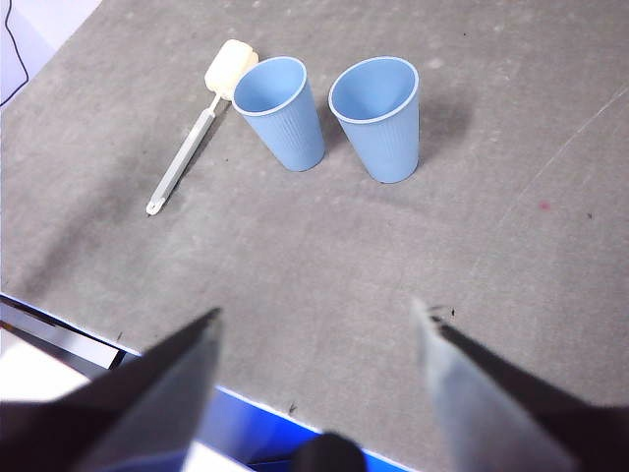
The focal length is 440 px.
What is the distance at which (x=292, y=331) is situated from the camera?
16.65 inches

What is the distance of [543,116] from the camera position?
0.456 m

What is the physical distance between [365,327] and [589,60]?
37.2 centimetres

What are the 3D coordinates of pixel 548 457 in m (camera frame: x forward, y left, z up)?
(0.062, -0.032, -0.031)

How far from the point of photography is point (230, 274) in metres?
0.480

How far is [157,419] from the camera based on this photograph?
0.080m

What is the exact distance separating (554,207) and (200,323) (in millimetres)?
387

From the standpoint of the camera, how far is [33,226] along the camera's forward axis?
2.056ft

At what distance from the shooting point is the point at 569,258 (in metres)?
0.377

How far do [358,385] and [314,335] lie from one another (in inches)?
2.45

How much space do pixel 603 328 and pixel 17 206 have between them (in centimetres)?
75.4

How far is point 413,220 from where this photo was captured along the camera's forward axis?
0.443 m

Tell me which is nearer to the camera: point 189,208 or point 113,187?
point 189,208

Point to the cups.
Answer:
[378,118]

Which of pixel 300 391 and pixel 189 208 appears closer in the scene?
pixel 300 391

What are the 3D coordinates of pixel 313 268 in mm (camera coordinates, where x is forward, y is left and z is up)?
(452, 10, -35)

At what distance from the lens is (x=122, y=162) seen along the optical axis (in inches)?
25.16

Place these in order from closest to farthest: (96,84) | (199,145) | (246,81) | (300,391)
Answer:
(300,391), (246,81), (199,145), (96,84)
